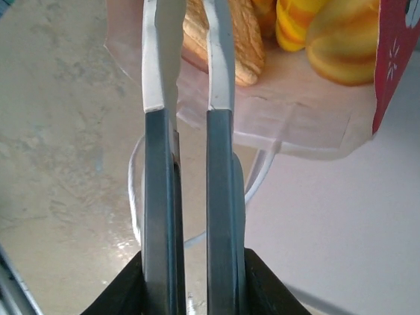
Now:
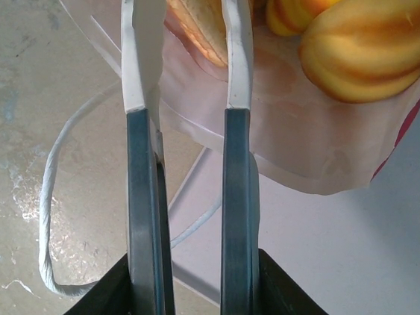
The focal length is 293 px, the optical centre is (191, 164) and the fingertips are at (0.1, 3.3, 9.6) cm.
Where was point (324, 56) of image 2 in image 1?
[323, 54]
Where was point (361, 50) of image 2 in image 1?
[347, 40]
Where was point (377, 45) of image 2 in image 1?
[356, 33]
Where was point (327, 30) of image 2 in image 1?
[319, 33]
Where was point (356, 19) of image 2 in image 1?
[335, 18]
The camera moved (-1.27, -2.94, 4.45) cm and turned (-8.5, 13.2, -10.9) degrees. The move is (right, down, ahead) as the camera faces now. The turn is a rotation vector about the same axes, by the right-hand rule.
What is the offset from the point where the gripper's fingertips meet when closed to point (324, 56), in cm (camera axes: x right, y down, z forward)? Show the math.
In image 1: (323, 54)
Lens distortion: small
Without the rotation = (323, 54) rotated by (8.5, -13.2, 10.9) degrees = (275, 34)
Disparity in x = 275 − 324 = -49 px
Pixels from centre = 275 − 191 = 84 px
Depth = (focal length × move right − pixels from centre × move ahead) / disparity = (293 × (-1.27) − 84 × 4.45) / (-49) = (-372.11 − 373.8) / (-49) = -745.91 / (-49) = 15.2 cm
Right of the camera = (x − centre x) × depth / focal length = (324 − 191) × 15.2 / 293 = 6.9 cm
Down from the camera = (y − centre y) × depth / focal length = (56 − 164) × 15.2 / 293 = -5.6 cm
Offset = (right, down, depth) − fingertips = (6.9, -5.6, 15.2) − (0.1, 3.3, 9.6) = (6.8, -8.9, 5.6) cm
Between the fingers? no
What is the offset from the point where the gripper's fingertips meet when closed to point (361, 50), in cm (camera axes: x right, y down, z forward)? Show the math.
In image 1: (347, 40)
Lens distortion: small
Without the rotation = (347, 40) rotated by (8.5, -13.2, 10.9) degrees = (299, 26)
Disparity in x = 299 − 361 = -62 px
Pixels from centre = 299 − 191 = 108 px
Depth = (focal length × move right − pixels from centre × move ahead) / disparity = (293 × (-1.27) − 108 × 4.45) / (-62) = (-372.11 − 480.6) / (-62) = -852.71 / (-62) = 13.8 cm
Right of the camera = (x − centre x) × depth / focal length = (361 − 191) × 13.8 / 293 = 8.0 cm
Down from the camera = (y − centre y) × depth / focal length = (50 − 164) × 13.8 / 293 = -5.4 cm
Offset = (right, down, depth) − fingertips = (8.0, -5.4, 13.8) − (0.1, 3.3, 9.6) = (7.9, -8.7, 4.2) cm
Between the fingers? no
